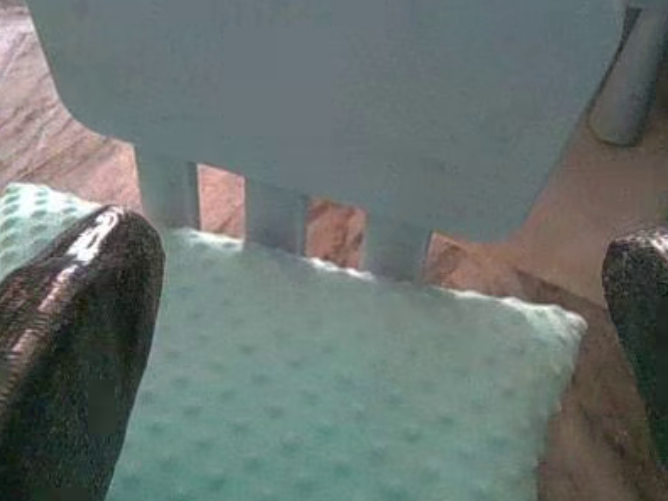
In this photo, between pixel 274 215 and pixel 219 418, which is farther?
pixel 274 215

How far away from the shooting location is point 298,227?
51.7 cm

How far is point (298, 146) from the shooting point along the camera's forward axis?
0.459 metres

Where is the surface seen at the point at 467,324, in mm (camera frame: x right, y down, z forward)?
(83, 45, 429)

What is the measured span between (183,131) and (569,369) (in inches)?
11.93

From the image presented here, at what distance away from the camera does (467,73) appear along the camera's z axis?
38.0cm

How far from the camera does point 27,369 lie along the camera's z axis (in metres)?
0.064

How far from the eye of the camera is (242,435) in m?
0.379

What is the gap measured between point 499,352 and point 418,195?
113 millimetres

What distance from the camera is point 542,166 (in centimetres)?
40.5

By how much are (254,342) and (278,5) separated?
0.199 metres

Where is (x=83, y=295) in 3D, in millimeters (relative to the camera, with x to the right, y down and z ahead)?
(-27, 5, 75)

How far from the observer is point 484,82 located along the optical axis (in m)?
0.381

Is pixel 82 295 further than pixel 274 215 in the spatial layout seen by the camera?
No

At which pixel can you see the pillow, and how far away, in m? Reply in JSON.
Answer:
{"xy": [332, 464], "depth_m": 0.369}

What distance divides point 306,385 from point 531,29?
0.229 metres

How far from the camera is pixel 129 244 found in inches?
3.56
